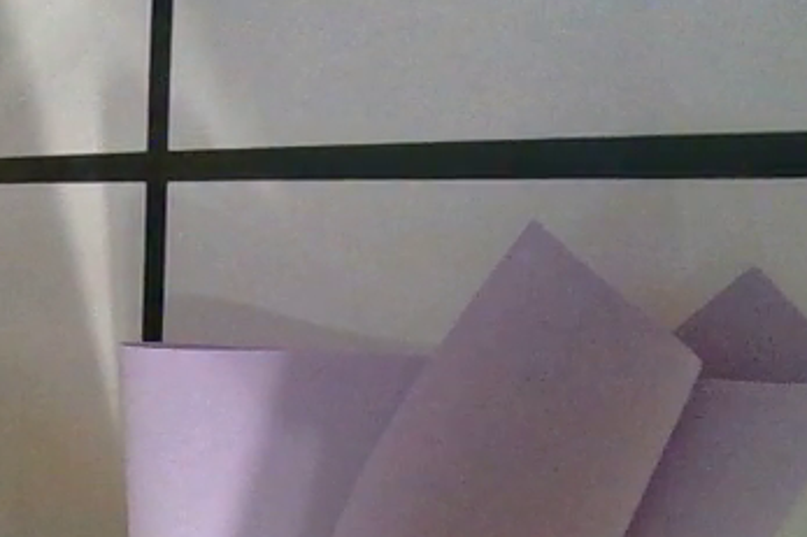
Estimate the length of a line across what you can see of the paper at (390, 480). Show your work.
Real span: about 7.2 cm
Edges: (129, 458), (785, 514)
Apparent span = sqrt((785 - 129)^2 + (514 - 458)^2) = 658 px
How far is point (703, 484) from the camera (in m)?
0.084
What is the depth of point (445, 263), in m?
0.100
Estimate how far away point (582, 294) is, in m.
0.077
